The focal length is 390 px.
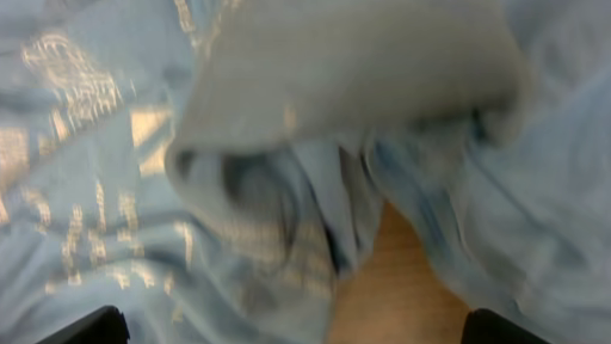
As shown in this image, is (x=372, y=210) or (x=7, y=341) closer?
(x=372, y=210)

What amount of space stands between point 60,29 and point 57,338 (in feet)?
0.668

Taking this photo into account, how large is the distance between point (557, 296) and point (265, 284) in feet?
0.483

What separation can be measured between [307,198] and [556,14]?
13.4 cm

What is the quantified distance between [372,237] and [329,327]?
0.197 feet

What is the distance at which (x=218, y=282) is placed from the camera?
222 mm

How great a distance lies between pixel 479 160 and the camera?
0.183m

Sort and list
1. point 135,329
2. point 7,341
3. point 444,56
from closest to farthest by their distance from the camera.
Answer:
point 444,56 → point 135,329 → point 7,341

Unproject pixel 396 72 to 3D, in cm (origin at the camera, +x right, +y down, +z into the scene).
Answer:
(3.4, -3.7, 14.8)

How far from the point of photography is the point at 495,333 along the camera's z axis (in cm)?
8.1

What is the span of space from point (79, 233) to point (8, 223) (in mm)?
56

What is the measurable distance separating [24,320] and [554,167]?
341mm

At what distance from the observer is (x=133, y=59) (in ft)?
0.688

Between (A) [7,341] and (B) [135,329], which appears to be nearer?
(B) [135,329]

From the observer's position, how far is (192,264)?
0.739ft

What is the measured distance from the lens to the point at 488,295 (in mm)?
195

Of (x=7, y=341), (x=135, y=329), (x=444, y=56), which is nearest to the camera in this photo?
(x=444, y=56)

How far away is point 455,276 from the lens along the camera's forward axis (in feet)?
0.644

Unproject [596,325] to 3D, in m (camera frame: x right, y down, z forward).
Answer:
(0.140, 0.074, 0.187)

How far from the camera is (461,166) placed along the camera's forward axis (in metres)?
0.185

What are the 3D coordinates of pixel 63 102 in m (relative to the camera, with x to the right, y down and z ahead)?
(-0.142, -0.041, 0.223)

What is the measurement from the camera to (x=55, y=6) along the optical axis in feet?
0.699

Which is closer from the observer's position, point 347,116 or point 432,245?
point 347,116
